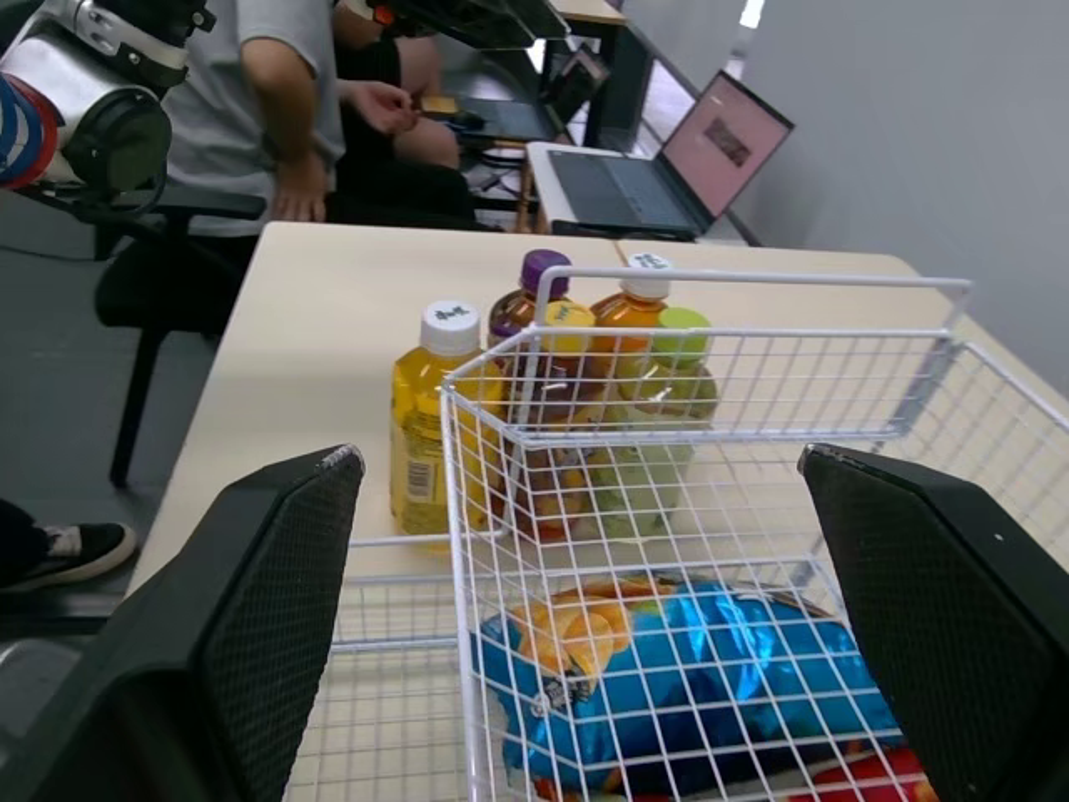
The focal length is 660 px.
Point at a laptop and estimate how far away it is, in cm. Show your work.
Pixel: (673, 192)
Edge pixels: (577, 217), (784, 118)
Size in the image = √((784 − 577)² + (217 − 118)²) = 229 px
Actual size ≈ 35.7 cm
Depth = focal length × actual size / size in the image = 660 × 35.7 / 229 = 102.9 cm
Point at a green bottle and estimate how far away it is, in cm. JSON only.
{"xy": [665, 388], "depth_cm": 35.9}
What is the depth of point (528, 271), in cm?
39.7
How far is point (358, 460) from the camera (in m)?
0.102
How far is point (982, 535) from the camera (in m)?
0.068
